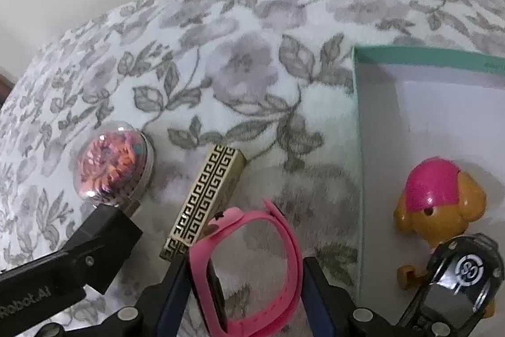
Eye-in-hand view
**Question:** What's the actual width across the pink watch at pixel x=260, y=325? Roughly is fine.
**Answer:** Around 5 cm.

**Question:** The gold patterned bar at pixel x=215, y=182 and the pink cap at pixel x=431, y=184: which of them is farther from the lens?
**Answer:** The gold patterned bar.

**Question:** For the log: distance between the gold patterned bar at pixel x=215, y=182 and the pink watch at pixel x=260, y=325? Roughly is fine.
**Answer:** Around 8 cm.

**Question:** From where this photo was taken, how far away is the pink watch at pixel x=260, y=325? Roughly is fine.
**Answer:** Around 11 cm.

